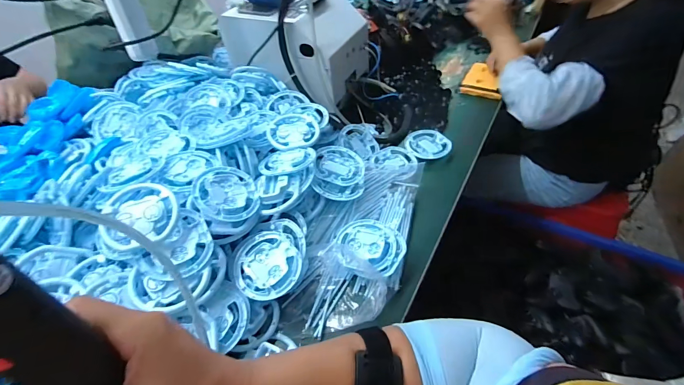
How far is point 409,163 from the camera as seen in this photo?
2.494 ft

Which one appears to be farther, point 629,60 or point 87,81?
point 87,81

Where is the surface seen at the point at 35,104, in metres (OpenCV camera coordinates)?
(-0.603, -0.172, 0.657)

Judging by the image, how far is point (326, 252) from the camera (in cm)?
59.4

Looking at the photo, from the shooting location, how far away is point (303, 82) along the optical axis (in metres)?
0.771

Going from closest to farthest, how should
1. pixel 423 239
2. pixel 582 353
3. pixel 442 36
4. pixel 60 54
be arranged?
1. pixel 423 239
2. pixel 582 353
3. pixel 60 54
4. pixel 442 36

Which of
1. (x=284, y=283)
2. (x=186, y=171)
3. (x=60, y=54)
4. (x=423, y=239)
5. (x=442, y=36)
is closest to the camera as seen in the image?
(x=284, y=283)

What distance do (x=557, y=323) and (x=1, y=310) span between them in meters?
1.016

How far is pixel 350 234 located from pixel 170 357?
1.385 feet

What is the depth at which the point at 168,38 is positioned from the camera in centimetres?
88.2

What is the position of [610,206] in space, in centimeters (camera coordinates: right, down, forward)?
(81.0, 4.3, 100.9)

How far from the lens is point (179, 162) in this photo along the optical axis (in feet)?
1.877

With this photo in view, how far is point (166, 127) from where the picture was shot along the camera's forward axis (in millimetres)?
662

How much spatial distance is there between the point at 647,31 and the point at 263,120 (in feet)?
2.897

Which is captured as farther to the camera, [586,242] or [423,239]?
[586,242]

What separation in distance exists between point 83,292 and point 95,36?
767 millimetres

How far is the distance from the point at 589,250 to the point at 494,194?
11.90 inches

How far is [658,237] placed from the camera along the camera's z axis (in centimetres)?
160.3

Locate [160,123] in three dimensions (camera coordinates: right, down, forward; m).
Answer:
(-0.363, -0.138, 0.668)

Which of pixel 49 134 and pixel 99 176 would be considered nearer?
pixel 99 176

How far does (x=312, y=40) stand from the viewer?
2.348 ft

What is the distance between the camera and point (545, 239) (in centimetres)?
100.8

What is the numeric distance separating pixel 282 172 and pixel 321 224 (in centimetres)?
12.5
